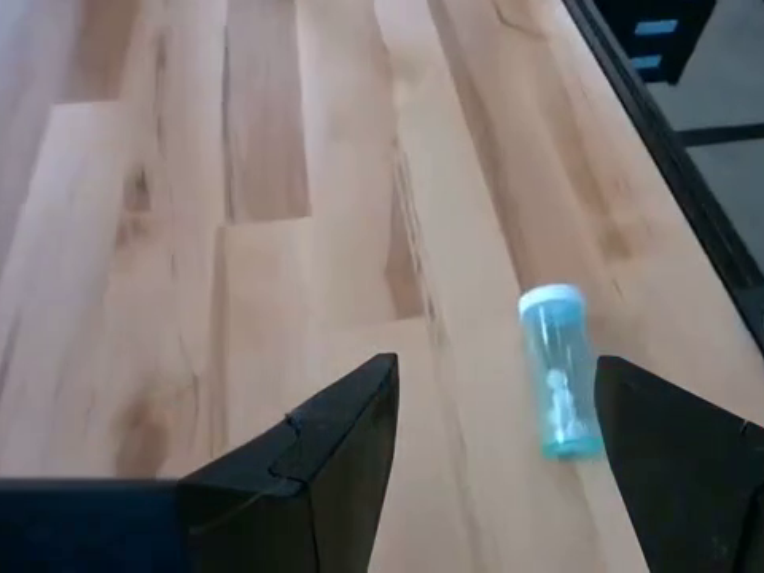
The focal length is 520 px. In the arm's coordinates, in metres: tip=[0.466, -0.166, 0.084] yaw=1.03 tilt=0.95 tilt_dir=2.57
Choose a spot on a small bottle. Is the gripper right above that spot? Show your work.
Small bottle: pixel (554, 307)
Where the gripper would land: (479, 487)
Gap right in the picture ≈ 0.030 m
Gap up in the picture ≈ 0.061 m
Picture right, in the arm's axes = (cos(yaw), sin(yaw)) = (cos(1.03), sin(1.03)) = (0.515, 0.857)
Picture up, in the arm's axes = (-sin(yaw), cos(yaw)) = (-0.857, 0.515)
Move = gap right × picture right + gap up × picture up = 0.030 × (0.515, 0.857) + 0.061 × (-0.857, 0.515) = (-0.037, 0.057) m
New position = tip + move = (0.466, -0.166) + (-0.037, 0.057) = (0.429, -0.109) m
Distance to move = √((-0.037)² + 0.057²) = 0.068 m
Lined up (within 0.02 m)? 0.068 ≥ 0.02, so no
